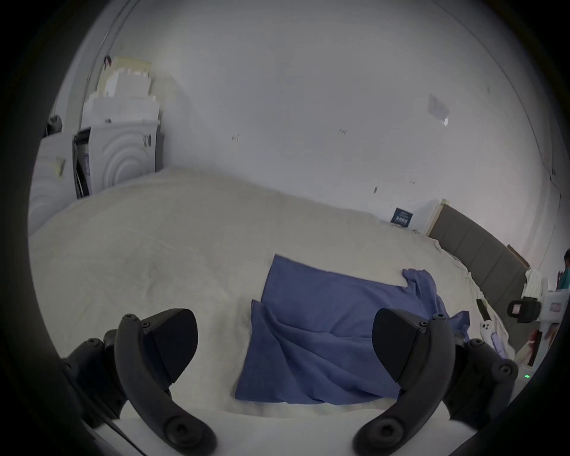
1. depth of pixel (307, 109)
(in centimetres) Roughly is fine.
~84 centimetres
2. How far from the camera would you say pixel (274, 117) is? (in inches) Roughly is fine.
~35 inches
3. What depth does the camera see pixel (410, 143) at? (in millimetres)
~834 millimetres
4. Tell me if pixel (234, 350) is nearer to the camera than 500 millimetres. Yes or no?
Yes
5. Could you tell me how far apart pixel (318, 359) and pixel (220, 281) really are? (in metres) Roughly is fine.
~0.24 metres
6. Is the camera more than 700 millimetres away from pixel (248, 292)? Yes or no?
No
